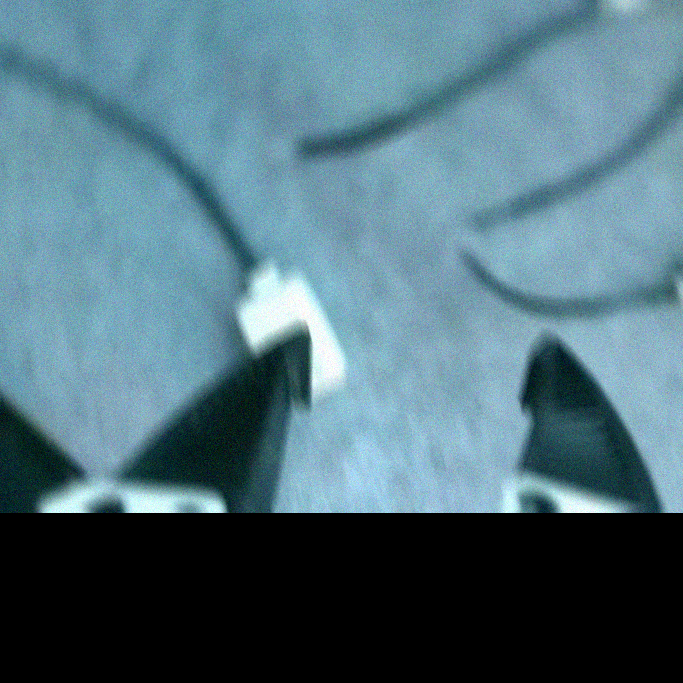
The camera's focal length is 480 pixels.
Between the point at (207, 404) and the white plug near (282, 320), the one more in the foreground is the point at (207, 404).
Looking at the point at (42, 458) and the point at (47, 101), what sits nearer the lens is the point at (47, 101).
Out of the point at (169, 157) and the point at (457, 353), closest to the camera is the point at (169, 157).
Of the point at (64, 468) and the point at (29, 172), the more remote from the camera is the point at (64, 468).
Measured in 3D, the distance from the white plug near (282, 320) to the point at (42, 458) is 13.0 centimeters.
